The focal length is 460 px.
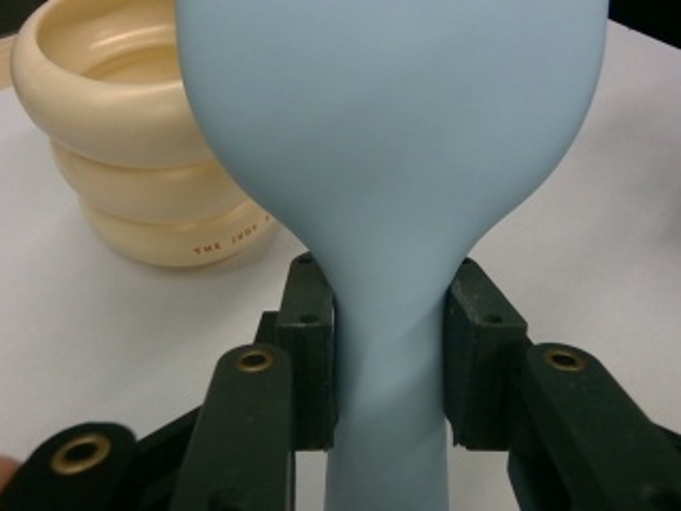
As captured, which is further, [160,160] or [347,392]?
[160,160]

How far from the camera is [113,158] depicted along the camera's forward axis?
0.167 metres

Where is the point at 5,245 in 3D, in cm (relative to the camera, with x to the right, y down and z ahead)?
(-16.9, -0.5, 23.2)

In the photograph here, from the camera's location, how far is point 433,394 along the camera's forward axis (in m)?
0.088

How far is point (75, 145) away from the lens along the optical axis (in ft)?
0.540

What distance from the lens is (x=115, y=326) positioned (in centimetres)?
21.2

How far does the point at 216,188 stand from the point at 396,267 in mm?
126

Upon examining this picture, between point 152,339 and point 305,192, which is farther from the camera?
point 152,339

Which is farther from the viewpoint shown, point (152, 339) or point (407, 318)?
point (152, 339)

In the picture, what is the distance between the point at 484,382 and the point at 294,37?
6.2cm

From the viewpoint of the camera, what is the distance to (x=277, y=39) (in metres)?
0.069

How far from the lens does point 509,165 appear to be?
3.14 inches

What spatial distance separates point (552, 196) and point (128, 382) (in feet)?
0.843

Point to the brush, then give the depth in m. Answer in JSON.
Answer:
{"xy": [392, 128], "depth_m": 0.075}

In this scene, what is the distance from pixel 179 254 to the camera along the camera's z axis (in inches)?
8.48

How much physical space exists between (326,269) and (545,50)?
0.052m

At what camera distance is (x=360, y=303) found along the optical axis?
0.087m

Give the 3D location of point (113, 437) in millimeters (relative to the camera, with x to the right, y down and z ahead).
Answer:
(-30, 24, 60)
